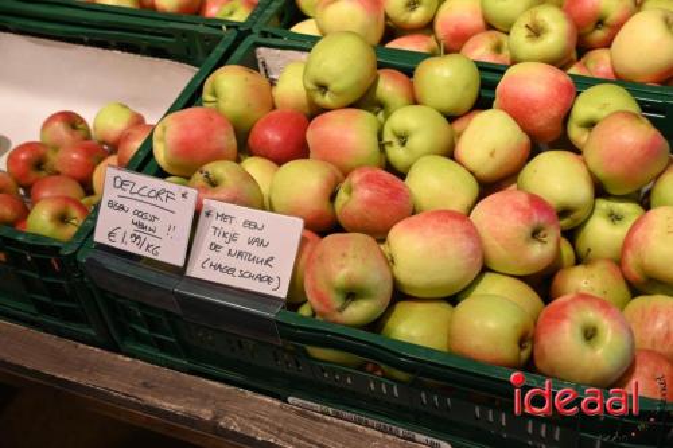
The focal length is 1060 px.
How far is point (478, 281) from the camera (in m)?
0.931
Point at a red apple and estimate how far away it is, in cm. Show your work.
Location: (280, 136)
Edge pixels: (248, 145), (307, 128)
Span in the image = √((307 - 248)² + (145 - 128)²) = 61 px
True span ≈ 6.1 cm
Depth = focal length × true span / span in the image = 1060 × 6.1 / 61 = 106.0 cm
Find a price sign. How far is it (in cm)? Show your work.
Location: (245, 248)
Edge pixels: (195, 238), (294, 257)
Span in the image = √((294 - 195)² + (257 - 238)²) = 101 px
True span ≈ 8.2 cm
Depth = focal length × true span / span in the image = 1060 × 8.2 / 101 = 86.1 cm
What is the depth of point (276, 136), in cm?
104.8
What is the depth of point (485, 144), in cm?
98.7
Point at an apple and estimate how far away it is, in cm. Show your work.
Location: (443, 248)
Edge pixels: (391, 264), (479, 242)
Span in the image = √((479 - 391)² + (264 - 242)²) = 91 px
True span ≈ 7.8 cm
Depth = focal length × true span / span in the image = 1060 × 7.8 / 91 = 90.9 cm
